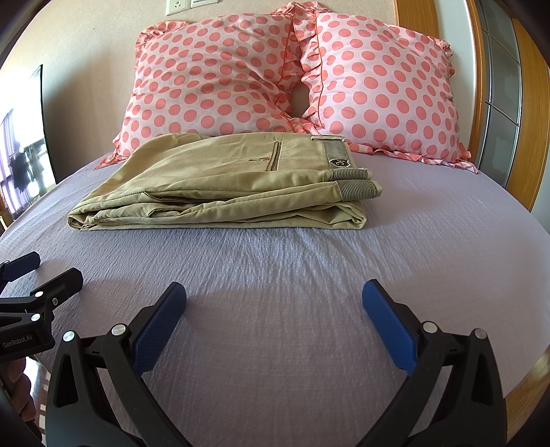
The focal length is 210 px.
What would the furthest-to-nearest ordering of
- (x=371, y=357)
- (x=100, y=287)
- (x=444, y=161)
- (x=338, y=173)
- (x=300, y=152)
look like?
1. (x=444, y=161)
2. (x=300, y=152)
3. (x=338, y=173)
4. (x=100, y=287)
5. (x=371, y=357)

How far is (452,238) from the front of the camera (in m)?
0.153

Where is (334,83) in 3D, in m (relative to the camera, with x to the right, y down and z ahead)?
(0.126, -0.294, 0.358)

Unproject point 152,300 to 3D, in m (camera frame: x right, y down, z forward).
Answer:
(-0.076, 0.048, 0.110)

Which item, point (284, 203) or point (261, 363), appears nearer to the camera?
point (261, 363)

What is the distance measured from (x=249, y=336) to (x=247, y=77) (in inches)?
19.52

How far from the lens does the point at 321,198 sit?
0.512ft

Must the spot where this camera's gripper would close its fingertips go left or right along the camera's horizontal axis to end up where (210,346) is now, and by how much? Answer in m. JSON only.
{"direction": "left", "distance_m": 0.033}

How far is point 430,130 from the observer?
0.315 meters

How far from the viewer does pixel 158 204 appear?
0.154m

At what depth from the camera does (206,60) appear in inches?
14.14

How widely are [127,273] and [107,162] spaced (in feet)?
1.433

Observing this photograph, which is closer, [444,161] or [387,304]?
[387,304]

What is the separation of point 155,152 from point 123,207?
0.184 meters

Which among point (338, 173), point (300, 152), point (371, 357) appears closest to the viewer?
point (371, 357)

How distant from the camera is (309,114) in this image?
42.9 cm

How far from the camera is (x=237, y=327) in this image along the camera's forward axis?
10.0cm

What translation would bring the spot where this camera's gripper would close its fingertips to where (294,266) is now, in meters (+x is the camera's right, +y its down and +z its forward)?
(0.012, -0.008, 0.008)

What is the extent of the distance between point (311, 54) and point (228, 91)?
0.219 meters

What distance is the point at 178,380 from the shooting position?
72 mm

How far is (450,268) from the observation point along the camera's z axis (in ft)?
0.405

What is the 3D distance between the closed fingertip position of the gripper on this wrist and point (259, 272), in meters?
0.012

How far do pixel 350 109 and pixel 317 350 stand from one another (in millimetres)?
403

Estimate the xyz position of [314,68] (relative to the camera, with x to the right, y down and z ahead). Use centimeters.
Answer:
(9.4, -36.9, 39.8)

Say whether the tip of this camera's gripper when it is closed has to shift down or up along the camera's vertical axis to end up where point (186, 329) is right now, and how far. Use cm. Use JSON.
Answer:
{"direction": "down", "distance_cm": 2.1}

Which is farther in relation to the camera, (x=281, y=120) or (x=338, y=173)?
(x=281, y=120)

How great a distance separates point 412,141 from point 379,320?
0.400m
